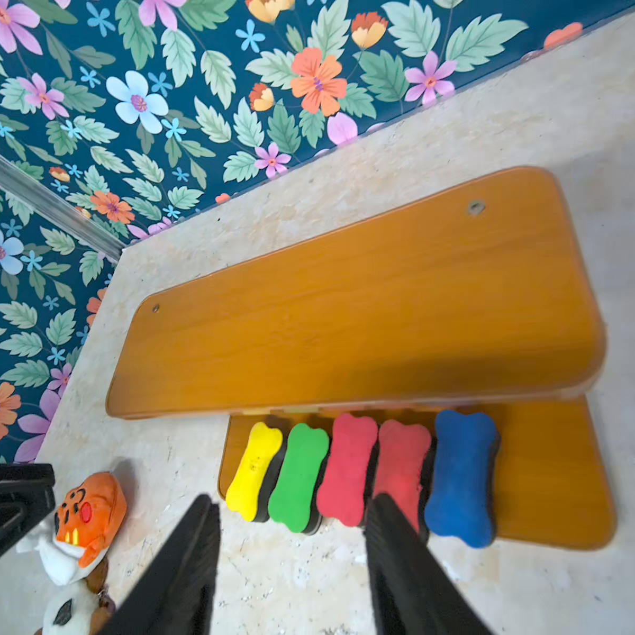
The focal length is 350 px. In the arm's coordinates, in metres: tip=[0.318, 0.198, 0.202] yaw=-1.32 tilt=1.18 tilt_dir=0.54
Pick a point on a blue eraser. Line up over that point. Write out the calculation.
Blue eraser: pixel (457, 512)
Spot straight below the gripper: (462, 555)
Gap right in the picture ≈ 0.009 m
Gap up in the picture ≈ 0.018 m
Picture right, in the arm's axes = (cos(yaw), sin(yaw)) = (cos(-1.32), sin(-1.32)) = (0.248, -0.969)
Picture up, in the arm's axes = (-sin(yaw), cos(yaw)) = (0.969, 0.248)
Move = gap right × picture right + gap up × picture up = 0.009 × (0.248, -0.969) + 0.018 × (0.969, 0.248) = (0.020, -0.004) m
Goal = tip + move = (0.318, 0.198) + (0.020, -0.004) = (0.338, 0.194) m
Length of the move = √(0.020² + (-0.004)²) = 0.02040 m
Lined up already (within 0.02 m)? 0.02040 ≥ 0.02, so no
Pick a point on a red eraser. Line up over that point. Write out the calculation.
Red eraser: pixel (355, 431)
Spot straight below the gripper: (462, 555)
Gap right in the picture ≈ -0.050 m
Gap up in the picture ≈ 0.075 m
Picture right, in the arm's axes = (cos(yaw), sin(yaw)) = (cos(-1.32), sin(-1.32)) = (0.248, -0.969)
Picture up, in the arm's axes = (-sin(yaw), cos(yaw)) = (0.969, 0.248)
Move = gap right × picture right + gap up × picture up = -0.050 × (0.248, -0.969) + 0.075 × (0.969, 0.248) = (0.060, 0.067) m
Goal = tip + move = (0.318, 0.198) + (0.060, 0.067) = (0.378, 0.265) m
Length of the move = √(0.060² + 0.067²) = 0.090 m
Lined up already (within 0.02 m)? 0.090 ≥ 0.02, so no
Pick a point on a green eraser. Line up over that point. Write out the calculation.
Green eraser: pixel (291, 504)
Spot straight below the gripper: (462, 555)
Gap right in the picture ≈ -0.108 m
Gap up in the picture ≈ 0.033 m
Picture right, in the arm's axes = (cos(yaw), sin(yaw)) = (cos(-1.32), sin(-1.32)) = (0.248, -0.969)
Picture up, in the arm's axes = (-sin(yaw), cos(yaw)) = (0.969, 0.248)
Move = gap right × picture right + gap up × picture up = -0.108 × (0.248, -0.969) + 0.033 × (0.969, 0.248) = (0.005, 0.113) m
Goal = tip + move = (0.318, 0.198) + (0.005, 0.113) = (0.323, 0.311) m
Length of the move = √(0.005² + 0.113²) = 0.113 m
Lined up already (within 0.02 m)? 0.113 ≥ 0.02, so no
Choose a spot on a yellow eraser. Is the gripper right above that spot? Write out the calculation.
Yellow eraser: pixel (252, 483)
Spot straight below the gripper: (462, 555)
Gap right in the picture ≈ -0.147 m
Gap up in the picture ≈ 0.050 m
Picture right, in the arm's axes = (cos(yaw), sin(yaw)) = (cos(-1.32), sin(-1.32)) = (0.248, -0.969)
Picture up, in the arm's axes = (-sin(yaw), cos(yaw)) = (0.969, 0.248)
Move = gap right × picture right + gap up × picture up = -0.147 × (0.248, -0.969) + 0.050 × (0.969, 0.248) = (0.012, 0.155) m
Goal = tip + move = (0.318, 0.198) + (0.012, 0.155) = (0.330, 0.353) m
Length of the move = √(0.012² + 0.155²) = 0.155 m
Lined up (within 0.02 m)? 0.155 ≥ 0.02, so no
